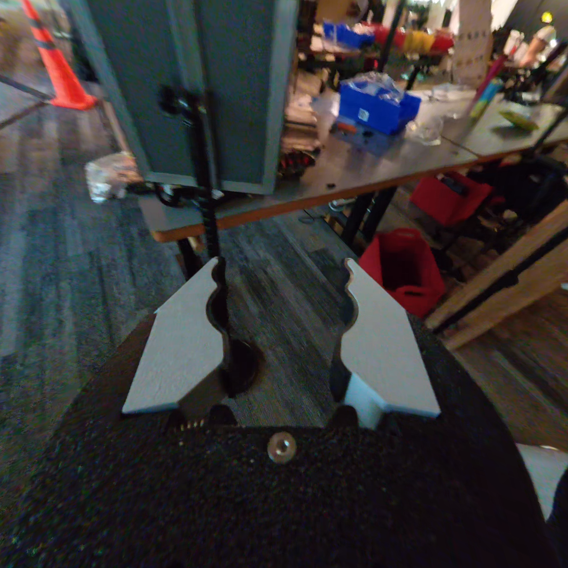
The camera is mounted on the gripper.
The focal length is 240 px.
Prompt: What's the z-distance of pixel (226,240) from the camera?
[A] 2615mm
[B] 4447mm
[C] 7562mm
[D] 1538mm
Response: D

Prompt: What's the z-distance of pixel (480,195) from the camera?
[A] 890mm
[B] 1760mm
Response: B

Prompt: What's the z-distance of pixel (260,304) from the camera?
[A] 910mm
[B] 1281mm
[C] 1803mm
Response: B

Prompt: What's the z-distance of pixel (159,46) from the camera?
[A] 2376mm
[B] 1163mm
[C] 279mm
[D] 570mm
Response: C

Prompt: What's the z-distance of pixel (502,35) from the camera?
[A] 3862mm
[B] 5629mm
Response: A

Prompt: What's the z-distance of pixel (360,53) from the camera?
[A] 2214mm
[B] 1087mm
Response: A

